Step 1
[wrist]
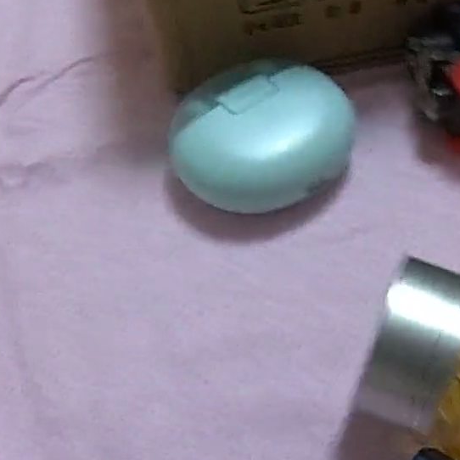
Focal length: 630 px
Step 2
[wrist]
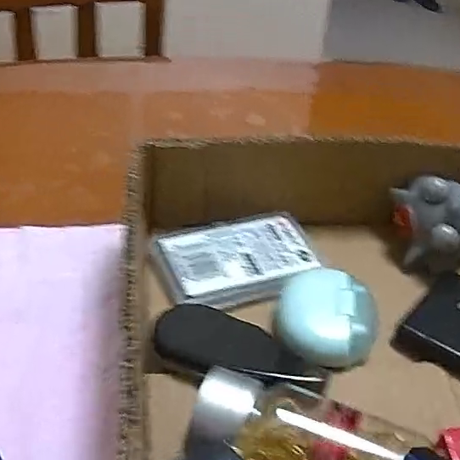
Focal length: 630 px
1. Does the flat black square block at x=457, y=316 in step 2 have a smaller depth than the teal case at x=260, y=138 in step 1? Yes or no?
No
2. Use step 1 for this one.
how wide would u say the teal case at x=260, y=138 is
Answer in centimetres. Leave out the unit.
5.7
